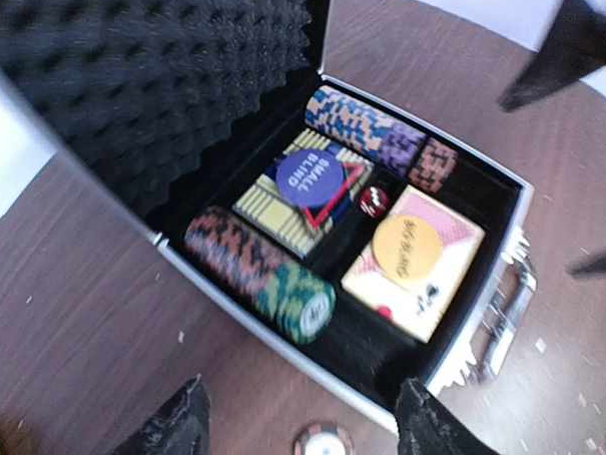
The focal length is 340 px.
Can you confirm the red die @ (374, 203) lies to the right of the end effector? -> Yes
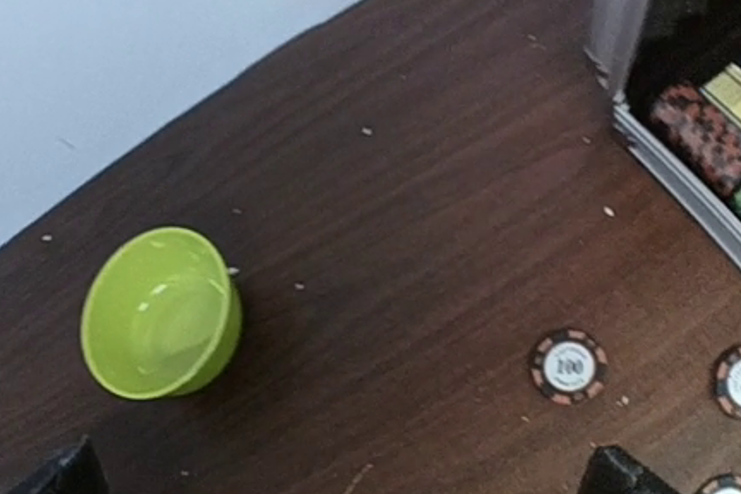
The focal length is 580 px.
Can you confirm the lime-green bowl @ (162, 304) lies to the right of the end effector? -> No
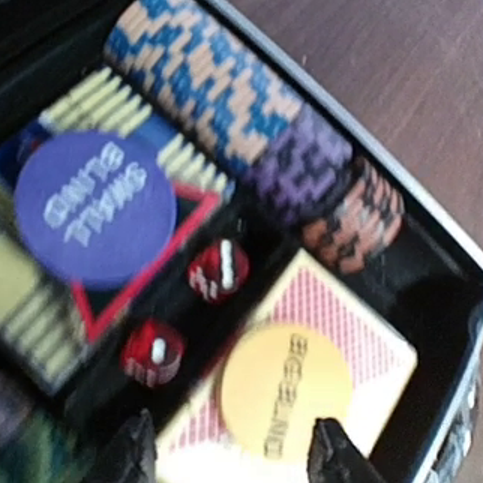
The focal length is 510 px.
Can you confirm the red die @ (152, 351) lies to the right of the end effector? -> No
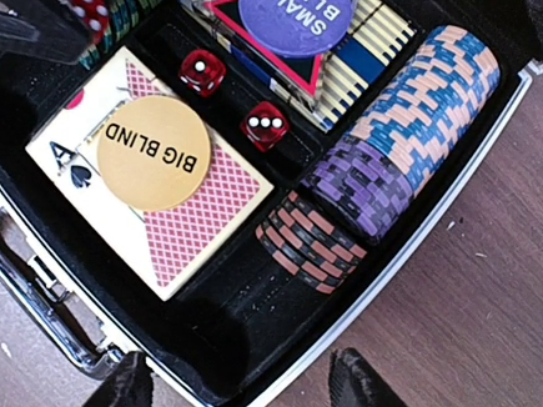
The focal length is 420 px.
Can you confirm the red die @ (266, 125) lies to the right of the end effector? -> Yes
